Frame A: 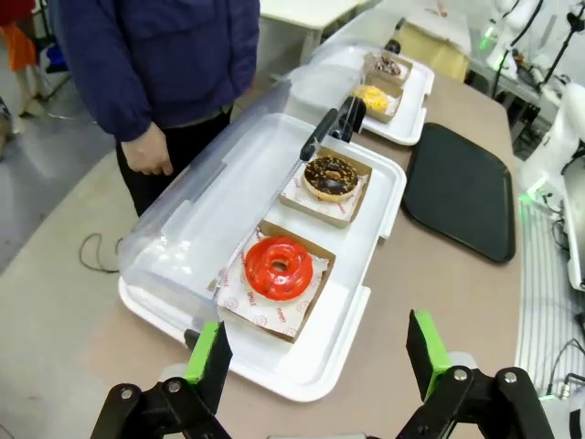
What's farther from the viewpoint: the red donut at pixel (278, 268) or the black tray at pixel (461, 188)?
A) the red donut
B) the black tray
B) the black tray
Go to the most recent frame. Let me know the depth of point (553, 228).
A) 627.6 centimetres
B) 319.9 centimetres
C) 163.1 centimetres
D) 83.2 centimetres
D) 83.2 centimetres
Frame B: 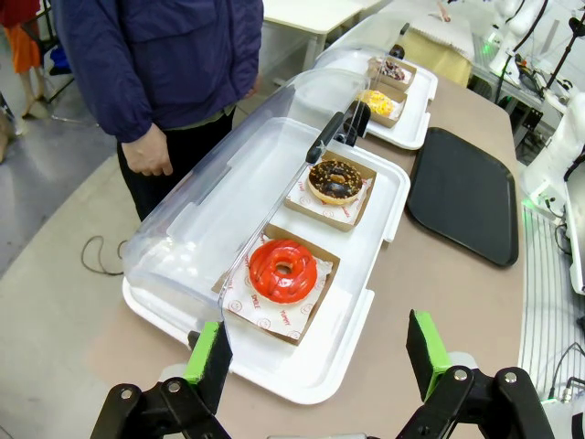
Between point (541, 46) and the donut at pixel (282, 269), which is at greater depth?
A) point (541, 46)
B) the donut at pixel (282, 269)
A) point (541, 46)
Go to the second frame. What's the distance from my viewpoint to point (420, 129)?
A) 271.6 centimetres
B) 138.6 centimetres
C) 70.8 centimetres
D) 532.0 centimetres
C) 70.8 centimetres
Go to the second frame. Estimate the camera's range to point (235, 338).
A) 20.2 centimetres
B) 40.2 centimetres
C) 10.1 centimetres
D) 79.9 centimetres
B) 40.2 centimetres
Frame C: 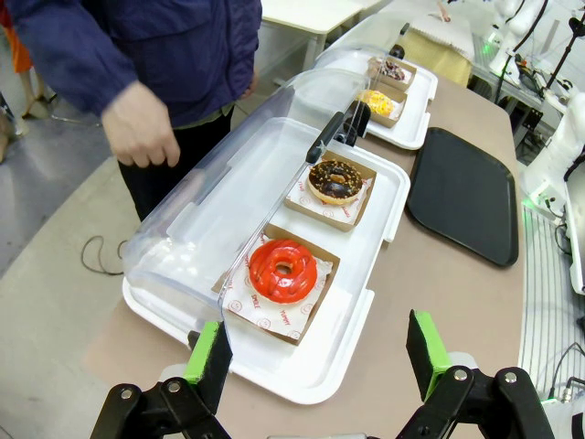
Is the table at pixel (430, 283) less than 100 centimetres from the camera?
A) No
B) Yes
B) Yes
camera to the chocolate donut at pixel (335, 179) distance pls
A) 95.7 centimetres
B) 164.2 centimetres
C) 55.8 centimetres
C) 55.8 centimetres
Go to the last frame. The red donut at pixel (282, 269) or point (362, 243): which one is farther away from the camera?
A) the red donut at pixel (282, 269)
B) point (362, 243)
B) point (362, 243)
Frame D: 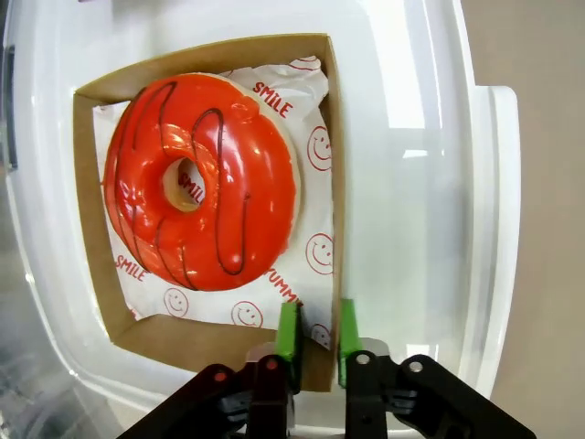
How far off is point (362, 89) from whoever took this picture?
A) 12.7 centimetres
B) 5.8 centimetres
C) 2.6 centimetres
A) 12.7 centimetres
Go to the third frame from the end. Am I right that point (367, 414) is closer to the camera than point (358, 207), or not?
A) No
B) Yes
B) Yes
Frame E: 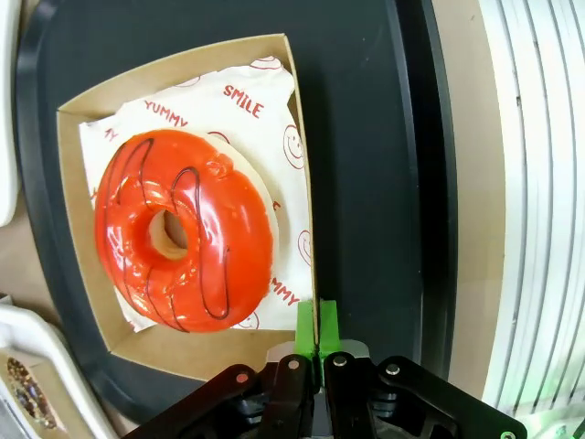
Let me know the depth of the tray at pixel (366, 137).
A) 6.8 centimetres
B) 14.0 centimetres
B) 14.0 centimetres
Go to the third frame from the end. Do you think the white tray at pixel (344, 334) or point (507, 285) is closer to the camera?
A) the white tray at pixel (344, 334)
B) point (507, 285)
A) the white tray at pixel (344, 334)
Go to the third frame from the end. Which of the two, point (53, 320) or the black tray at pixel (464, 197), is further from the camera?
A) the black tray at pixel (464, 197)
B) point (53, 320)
B) point (53, 320)
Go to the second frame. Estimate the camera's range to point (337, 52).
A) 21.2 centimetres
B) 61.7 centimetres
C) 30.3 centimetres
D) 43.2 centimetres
B) 61.7 centimetres
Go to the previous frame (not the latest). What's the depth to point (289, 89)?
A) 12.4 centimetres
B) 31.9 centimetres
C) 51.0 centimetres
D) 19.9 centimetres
A) 12.4 centimetres
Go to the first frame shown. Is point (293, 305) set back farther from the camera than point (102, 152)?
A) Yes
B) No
B) No
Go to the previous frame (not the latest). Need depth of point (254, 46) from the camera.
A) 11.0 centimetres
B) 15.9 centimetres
A) 11.0 centimetres
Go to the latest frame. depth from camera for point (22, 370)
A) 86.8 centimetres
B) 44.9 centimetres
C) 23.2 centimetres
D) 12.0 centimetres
C) 23.2 centimetres
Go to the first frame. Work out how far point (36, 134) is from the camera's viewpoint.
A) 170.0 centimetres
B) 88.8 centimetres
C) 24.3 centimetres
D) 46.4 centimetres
A) 170.0 centimetres
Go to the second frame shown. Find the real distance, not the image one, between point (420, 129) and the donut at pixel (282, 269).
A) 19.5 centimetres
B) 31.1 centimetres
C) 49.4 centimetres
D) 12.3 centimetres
C) 49.4 centimetres
